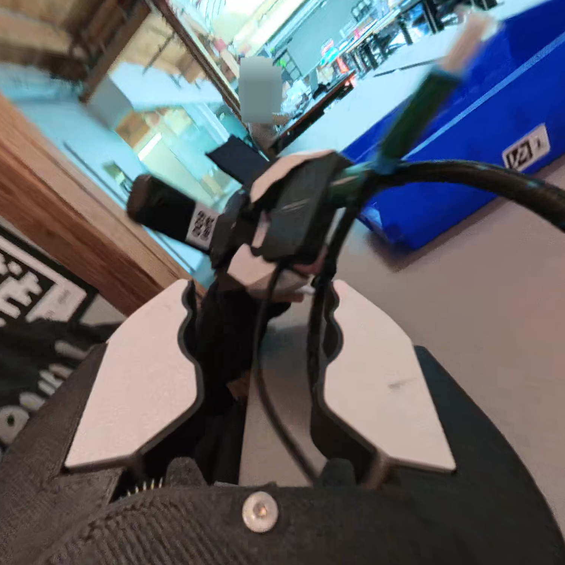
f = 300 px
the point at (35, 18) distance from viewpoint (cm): 352.9
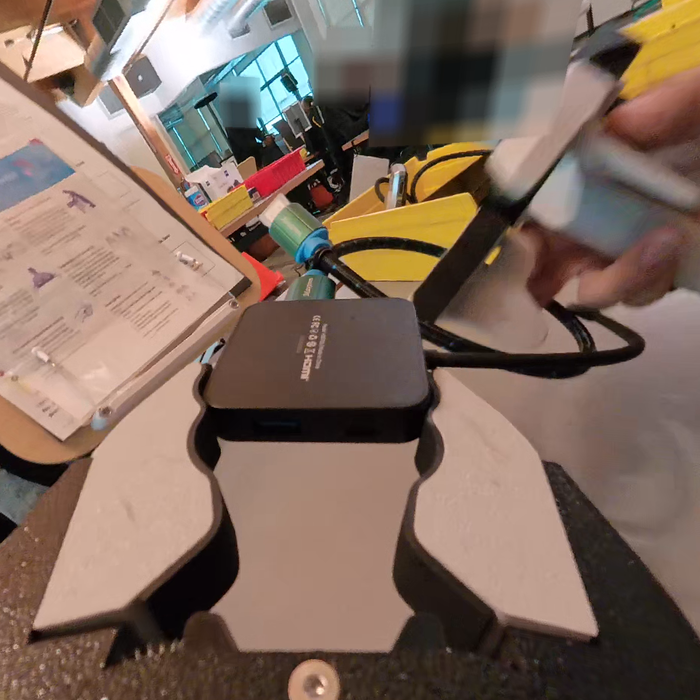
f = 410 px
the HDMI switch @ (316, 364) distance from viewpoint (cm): 11.8
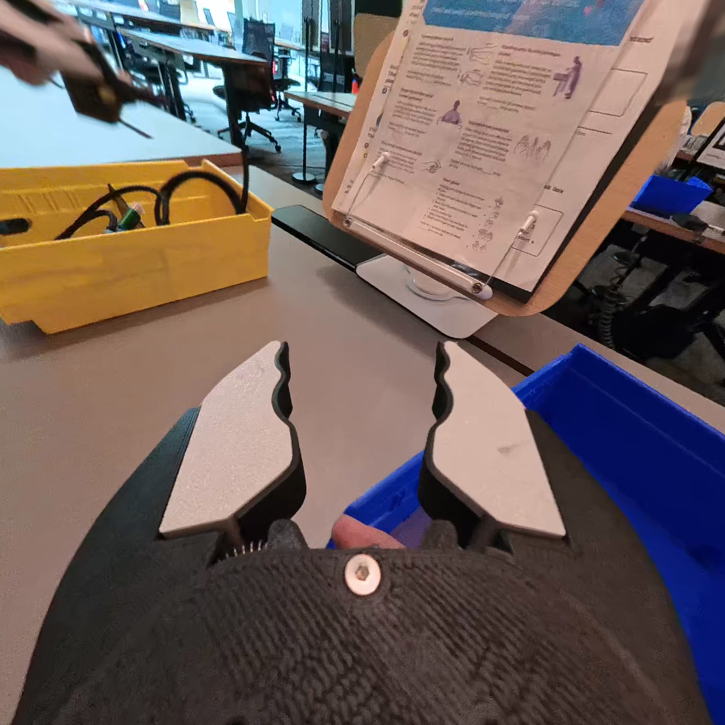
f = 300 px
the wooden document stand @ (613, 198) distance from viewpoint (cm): 28.9
